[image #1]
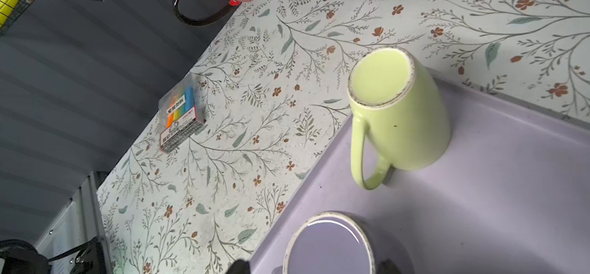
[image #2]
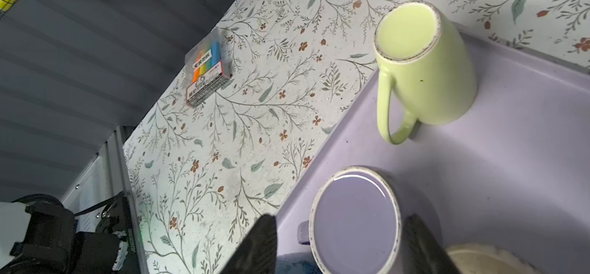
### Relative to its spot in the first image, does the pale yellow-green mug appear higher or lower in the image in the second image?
Higher

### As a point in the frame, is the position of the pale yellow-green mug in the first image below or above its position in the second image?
Below

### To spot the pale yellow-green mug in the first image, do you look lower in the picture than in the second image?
Yes

